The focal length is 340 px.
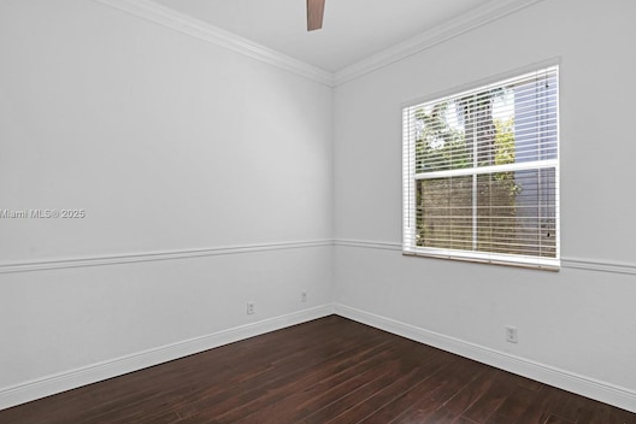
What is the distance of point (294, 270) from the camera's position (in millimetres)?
3796

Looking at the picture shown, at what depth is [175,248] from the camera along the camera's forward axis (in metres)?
2.93

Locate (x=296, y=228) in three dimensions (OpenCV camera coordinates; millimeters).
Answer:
(-241, 183, 3833)

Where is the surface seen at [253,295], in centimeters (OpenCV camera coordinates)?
(-65, 84, 344)

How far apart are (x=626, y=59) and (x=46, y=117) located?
3802mm

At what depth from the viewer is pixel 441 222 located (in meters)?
3.25

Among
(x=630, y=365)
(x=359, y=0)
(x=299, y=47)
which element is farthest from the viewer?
(x=299, y=47)

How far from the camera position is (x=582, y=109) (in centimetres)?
235

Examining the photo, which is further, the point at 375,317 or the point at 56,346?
the point at 375,317

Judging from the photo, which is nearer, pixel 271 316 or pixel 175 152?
pixel 175 152

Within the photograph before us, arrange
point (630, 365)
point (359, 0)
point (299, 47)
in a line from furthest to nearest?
point (299, 47), point (359, 0), point (630, 365)

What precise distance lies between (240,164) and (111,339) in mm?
1813

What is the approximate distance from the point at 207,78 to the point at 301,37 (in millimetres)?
985

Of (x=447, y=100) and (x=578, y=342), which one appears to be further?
(x=447, y=100)

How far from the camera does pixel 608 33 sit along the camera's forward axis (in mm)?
2243

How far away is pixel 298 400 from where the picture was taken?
2277 mm

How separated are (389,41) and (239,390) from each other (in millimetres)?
3335

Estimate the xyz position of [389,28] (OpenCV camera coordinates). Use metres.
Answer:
(0.65, -1.67, 3.14)

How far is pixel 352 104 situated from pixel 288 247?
1.81m

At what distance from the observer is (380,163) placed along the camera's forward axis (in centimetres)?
371

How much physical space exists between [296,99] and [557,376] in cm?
341

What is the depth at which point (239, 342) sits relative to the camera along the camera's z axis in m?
3.26

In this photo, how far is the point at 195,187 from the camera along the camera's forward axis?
3.05 m
